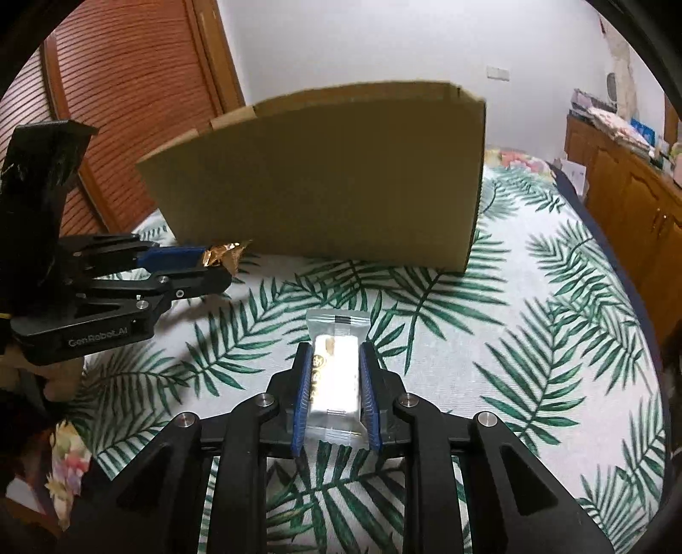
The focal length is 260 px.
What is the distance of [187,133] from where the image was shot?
0.25 meters

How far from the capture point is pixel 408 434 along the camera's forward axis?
6.4 centimetres

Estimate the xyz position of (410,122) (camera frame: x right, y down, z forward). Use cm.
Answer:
(4.0, -8.4, 11.5)

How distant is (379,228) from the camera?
17.5 centimetres

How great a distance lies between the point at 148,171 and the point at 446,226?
27.2 cm

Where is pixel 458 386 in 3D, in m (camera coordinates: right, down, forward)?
(0.067, 0.056, 0.123)

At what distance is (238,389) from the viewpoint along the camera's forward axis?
144 millimetres

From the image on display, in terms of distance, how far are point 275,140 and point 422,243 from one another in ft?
0.39

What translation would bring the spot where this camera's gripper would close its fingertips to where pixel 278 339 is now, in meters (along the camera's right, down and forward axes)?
(-0.037, 0.001, 0.039)

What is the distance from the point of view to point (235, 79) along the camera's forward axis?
1.53 m

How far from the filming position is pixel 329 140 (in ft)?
0.45

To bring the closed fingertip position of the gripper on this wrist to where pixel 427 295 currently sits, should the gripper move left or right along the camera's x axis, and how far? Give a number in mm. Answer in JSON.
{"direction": "right", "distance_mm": 62}

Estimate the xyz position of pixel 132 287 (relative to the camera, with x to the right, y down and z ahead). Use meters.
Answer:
(-0.103, 0.002, 0.105)

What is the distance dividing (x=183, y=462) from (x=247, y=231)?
0.651 feet

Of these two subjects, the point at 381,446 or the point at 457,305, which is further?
the point at 457,305

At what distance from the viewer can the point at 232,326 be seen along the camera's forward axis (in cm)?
18.2

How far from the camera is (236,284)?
0.21m

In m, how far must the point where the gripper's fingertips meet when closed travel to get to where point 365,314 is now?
0.03

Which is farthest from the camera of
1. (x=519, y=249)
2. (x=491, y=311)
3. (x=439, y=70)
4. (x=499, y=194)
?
(x=439, y=70)

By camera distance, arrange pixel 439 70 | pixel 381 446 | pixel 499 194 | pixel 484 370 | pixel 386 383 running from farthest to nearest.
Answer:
pixel 439 70 > pixel 499 194 > pixel 484 370 > pixel 386 383 > pixel 381 446

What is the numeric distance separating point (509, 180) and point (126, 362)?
476 millimetres

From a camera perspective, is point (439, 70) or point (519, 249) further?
point (439, 70)

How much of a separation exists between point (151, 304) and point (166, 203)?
17.4 centimetres

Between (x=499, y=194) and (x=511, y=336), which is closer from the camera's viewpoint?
(x=511, y=336)

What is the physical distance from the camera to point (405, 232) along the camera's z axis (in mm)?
171

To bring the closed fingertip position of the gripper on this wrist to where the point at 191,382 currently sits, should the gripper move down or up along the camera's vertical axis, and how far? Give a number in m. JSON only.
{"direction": "down", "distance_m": 0.031}

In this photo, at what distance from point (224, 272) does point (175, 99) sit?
104.5 cm
